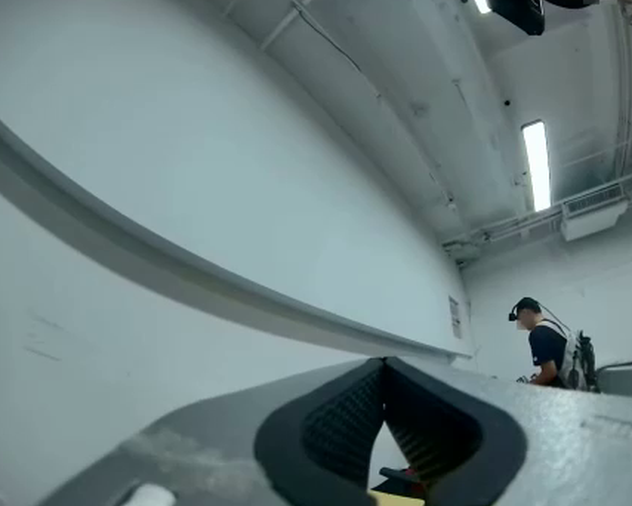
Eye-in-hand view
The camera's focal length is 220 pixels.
distance camera to point <196, 278> ... 0.95m
point <202, 219> distance from lens ... 0.88m
camera range to point <284, 258> ... 1.10m
depth at point <561, 210> ... 1.84m
range to point <381, 446> ... 1.22m
camera depth of point <351, 51> ... 1.44m
Euclidean distance point <196, 278> to point <384, 119> ... 1.86m
camera range to point <384, 119> ... 1.72m
